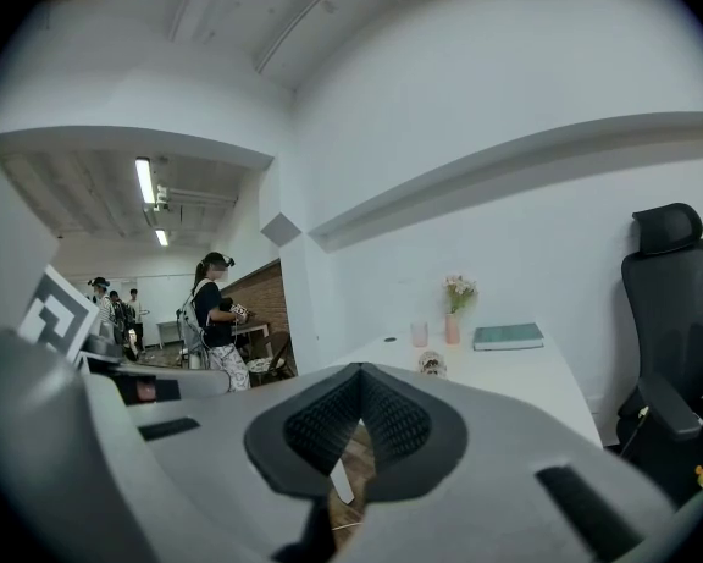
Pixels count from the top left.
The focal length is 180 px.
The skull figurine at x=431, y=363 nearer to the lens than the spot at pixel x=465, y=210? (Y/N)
Y
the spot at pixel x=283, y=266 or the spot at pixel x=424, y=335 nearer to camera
The spot at pixel x=424, y=335
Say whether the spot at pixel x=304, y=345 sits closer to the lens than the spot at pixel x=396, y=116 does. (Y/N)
N
